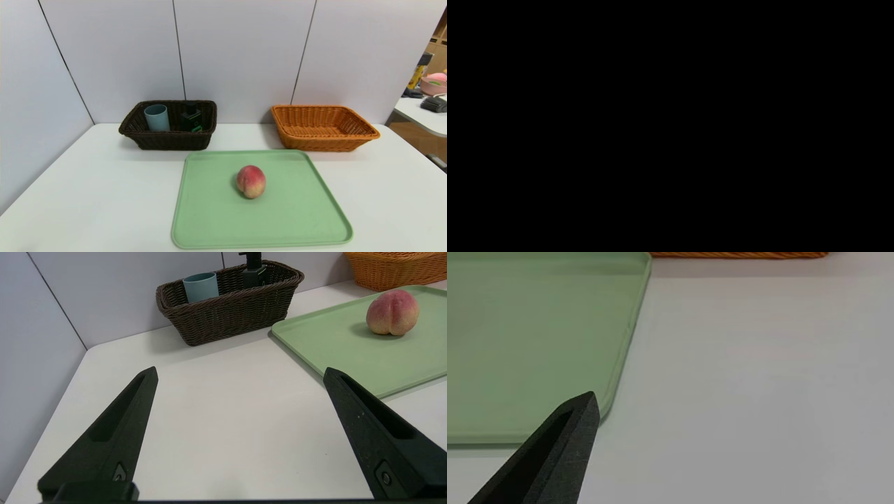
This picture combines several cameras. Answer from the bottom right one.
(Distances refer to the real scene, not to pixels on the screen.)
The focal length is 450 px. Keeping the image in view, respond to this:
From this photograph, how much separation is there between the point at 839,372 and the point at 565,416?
0.774ft

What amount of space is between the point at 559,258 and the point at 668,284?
0.402 ft

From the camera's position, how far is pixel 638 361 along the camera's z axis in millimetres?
330

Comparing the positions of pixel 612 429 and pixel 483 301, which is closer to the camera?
pixel 612 429

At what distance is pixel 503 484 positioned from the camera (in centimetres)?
8.8

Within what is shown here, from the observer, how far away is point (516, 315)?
39.3 centimetres

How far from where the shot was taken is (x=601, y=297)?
0.41 m

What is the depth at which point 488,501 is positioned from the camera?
8.4 centimetres

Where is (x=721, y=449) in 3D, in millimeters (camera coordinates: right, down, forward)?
(29, 41, 252)

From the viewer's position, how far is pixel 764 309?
1.227 ft

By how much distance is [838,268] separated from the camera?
426 mm

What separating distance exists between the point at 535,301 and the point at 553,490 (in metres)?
0.34

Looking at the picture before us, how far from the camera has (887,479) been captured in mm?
222

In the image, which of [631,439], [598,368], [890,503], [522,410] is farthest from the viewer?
[598,368]

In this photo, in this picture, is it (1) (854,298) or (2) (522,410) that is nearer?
(2) (522,410)

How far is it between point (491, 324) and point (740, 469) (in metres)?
0.25

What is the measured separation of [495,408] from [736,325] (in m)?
0.18

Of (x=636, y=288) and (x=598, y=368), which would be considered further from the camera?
(x=636, y=288)

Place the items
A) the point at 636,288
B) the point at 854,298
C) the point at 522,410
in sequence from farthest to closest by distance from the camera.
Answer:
the point at 636,288, the point at 854,298, the point at 522,410

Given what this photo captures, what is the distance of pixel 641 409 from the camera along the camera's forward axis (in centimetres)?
28.7

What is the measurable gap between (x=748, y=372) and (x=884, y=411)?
0.303ft

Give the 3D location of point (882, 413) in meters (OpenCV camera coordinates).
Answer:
(0.131, 0.021, 0.262)

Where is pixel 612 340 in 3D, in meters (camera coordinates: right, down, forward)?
(-0.042, -0.027, 0.350)
